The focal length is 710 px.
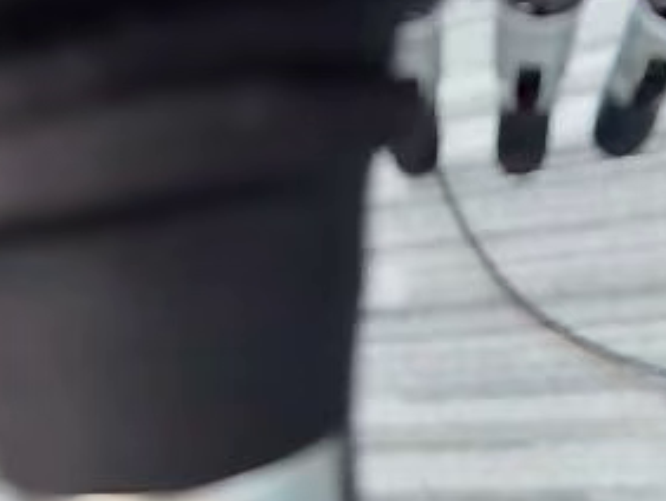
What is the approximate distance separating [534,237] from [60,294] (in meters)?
0.623

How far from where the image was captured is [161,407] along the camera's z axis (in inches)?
2.47

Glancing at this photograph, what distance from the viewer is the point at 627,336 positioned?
22.49 inches

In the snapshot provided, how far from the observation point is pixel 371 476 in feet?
2.097

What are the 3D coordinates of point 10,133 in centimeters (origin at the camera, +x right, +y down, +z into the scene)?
(-2.4, -0.9, 5.7)

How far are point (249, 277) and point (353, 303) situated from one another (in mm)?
14

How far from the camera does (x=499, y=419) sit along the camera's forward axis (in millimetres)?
600

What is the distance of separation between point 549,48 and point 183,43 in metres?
0.118

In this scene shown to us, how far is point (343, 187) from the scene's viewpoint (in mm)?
63

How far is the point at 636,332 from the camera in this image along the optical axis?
569 mm

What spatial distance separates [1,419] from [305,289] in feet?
0.109

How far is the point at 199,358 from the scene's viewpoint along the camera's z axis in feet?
0.204

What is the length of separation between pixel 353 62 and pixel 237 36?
1.1cm

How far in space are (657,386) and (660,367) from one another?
16mm

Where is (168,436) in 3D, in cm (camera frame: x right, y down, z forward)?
(-1.4, 1.6, 6.3)

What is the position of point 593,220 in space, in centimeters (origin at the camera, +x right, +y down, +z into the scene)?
(23.6, -2.7, 62.4)

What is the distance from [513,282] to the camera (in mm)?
641

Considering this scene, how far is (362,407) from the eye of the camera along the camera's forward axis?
26.38 inches
